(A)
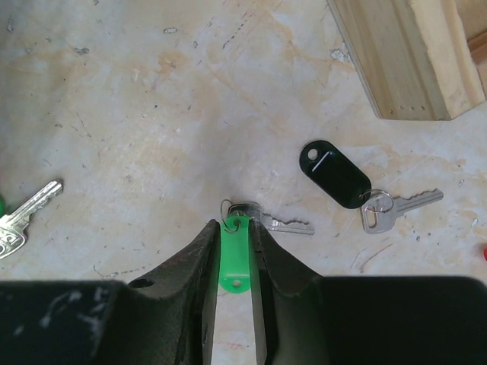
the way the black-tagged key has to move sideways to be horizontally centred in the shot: left.
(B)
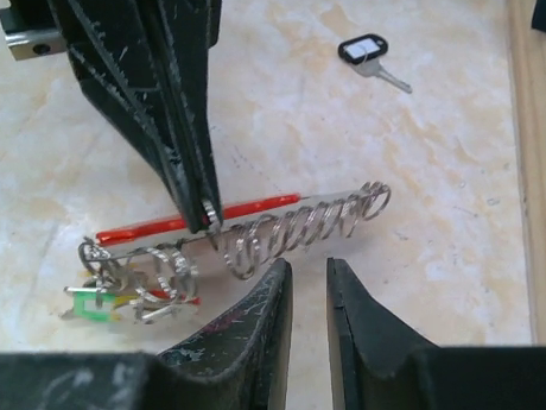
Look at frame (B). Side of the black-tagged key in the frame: right.
